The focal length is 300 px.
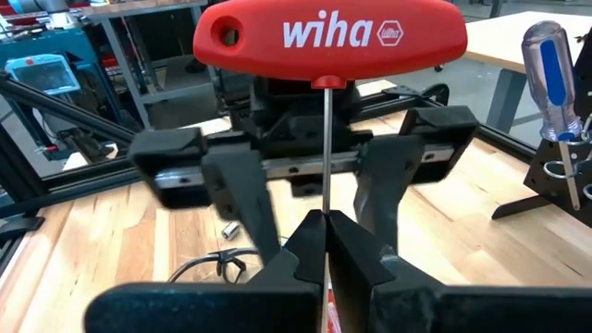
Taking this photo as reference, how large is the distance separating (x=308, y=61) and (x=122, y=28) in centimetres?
252.3

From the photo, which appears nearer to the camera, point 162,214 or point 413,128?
point 413,128

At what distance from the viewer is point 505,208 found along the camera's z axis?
356mm

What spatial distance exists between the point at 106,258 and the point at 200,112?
2.381 metres

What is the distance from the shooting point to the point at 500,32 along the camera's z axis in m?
1.193

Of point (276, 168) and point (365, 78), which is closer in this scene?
point (365, 78)

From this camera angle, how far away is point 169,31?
2975mm

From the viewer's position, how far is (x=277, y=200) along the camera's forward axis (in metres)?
0.433

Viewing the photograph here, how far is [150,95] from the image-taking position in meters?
2.316

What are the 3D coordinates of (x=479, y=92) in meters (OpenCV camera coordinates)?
(1.581, -0.657, 2.569)

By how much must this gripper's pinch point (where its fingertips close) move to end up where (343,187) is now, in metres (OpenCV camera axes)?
(0.058, 0.010, 0.333)

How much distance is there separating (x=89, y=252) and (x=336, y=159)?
1.251 feet

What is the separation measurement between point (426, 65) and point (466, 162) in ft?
1.428

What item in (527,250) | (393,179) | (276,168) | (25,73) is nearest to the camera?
(393,179)

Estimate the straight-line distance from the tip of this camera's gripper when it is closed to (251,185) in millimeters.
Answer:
45

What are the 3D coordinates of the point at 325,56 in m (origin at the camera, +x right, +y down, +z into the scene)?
(0.008, -0.033, 0.088)

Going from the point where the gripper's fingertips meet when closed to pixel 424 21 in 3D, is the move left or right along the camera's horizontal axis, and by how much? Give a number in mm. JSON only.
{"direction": "right", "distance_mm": 27}

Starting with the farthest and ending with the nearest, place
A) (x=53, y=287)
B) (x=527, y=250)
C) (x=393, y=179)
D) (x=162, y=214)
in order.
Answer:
(x=162, y=214) → (x=53, y=287) → (x=527, y=250) → (x=393, y=179)

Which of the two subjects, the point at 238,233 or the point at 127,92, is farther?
the point at 127,92

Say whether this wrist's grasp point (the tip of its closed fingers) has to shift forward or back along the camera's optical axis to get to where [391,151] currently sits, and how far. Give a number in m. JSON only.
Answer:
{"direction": "forward", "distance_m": 0.040}

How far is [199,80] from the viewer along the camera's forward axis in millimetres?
2517

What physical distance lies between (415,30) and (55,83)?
240.2cm

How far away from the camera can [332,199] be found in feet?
1.386

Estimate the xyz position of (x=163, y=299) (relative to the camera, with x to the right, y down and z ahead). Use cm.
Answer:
(-1.6, 1.5, 3.5)

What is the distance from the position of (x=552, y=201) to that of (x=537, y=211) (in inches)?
1.00

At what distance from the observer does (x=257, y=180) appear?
140 millimetres

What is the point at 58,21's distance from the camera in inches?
71.30
